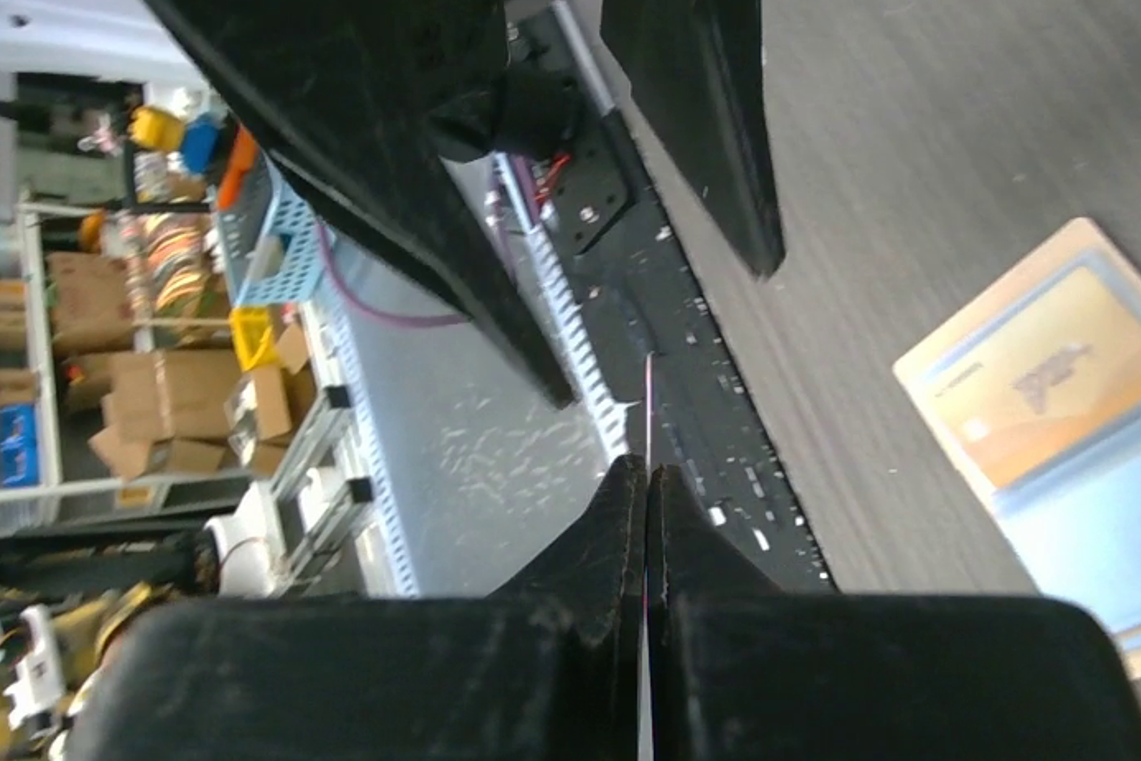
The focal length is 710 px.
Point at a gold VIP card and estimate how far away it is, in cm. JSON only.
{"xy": [1071, 363], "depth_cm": 28.7}
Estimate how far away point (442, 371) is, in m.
0.664
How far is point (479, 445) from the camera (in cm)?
62.0
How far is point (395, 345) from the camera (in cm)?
73.5
